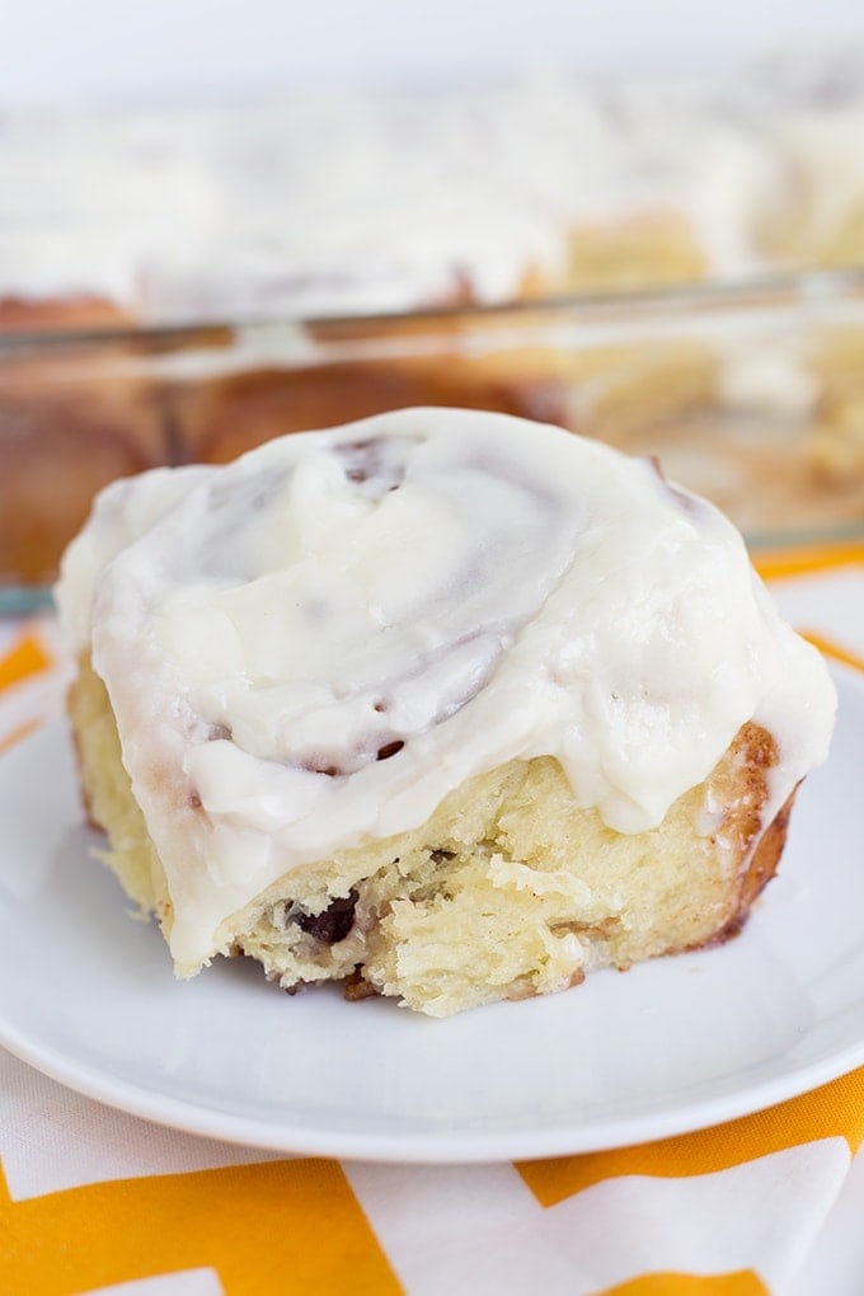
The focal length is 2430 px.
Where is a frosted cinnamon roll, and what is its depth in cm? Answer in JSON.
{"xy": [432, 709], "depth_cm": 28.2}
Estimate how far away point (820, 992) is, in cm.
28.5
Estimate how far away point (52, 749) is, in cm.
35.4
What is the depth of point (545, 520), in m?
0.30
